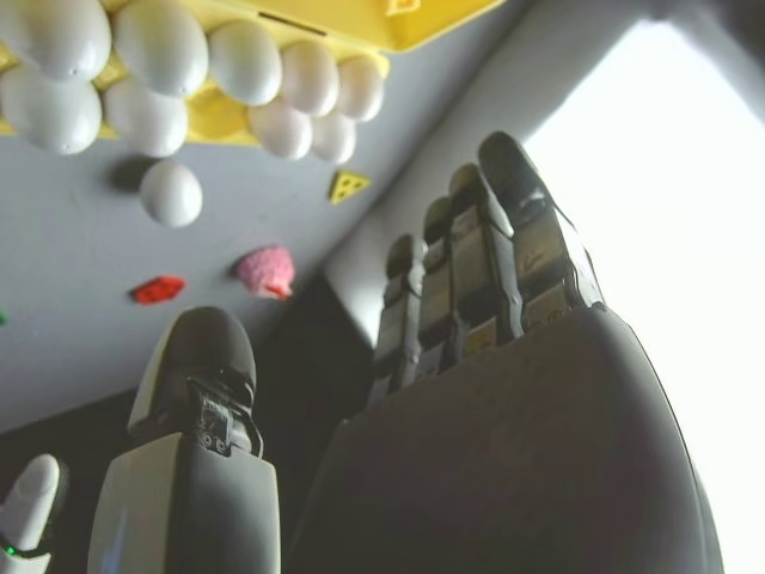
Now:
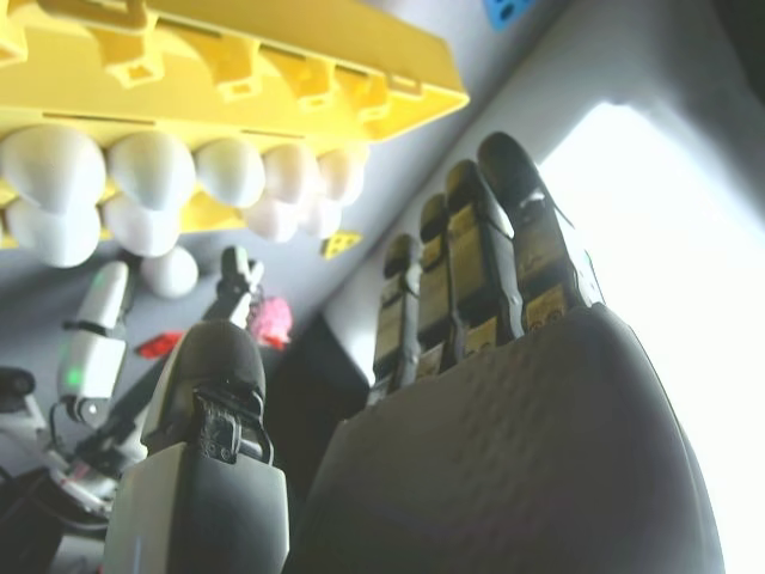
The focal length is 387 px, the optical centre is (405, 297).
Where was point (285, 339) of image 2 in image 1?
[287, 290]
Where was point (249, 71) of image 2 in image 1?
out of view
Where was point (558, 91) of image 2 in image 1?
[589, 14]
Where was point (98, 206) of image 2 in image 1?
[99, 90]
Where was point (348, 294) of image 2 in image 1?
[352, 248]
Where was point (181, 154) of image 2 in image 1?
[194, 30]
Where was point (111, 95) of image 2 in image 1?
out of view
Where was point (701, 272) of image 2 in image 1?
[730, 208]
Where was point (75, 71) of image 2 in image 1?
out of view
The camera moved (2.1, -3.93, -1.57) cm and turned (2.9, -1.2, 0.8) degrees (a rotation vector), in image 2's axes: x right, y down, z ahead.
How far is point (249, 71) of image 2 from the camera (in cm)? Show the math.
Same point in image 1: out of view, so can't triangulate
Depth by eye ~ 16.6 cm
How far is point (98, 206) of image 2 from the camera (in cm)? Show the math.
Same point in image 1: (99, 90)
Lens distortion: small
Without the rotation = (99, 90) rotated by (-2.9, 1.2, -0.8) degrees = (117, 122)
Parallax in y = 122 - 206 = -84 px
Pixels from centre = 122 - 297 = -175 px
Depth = (focal length * move down - pixels from centre * move ahead) / parallax = (387 * (-3.93) - (-175) * (-1.57)) / (-84) = (-1520.91 - 274.75) / (-84) = -1795.66 / (-84) = 21.4 cm
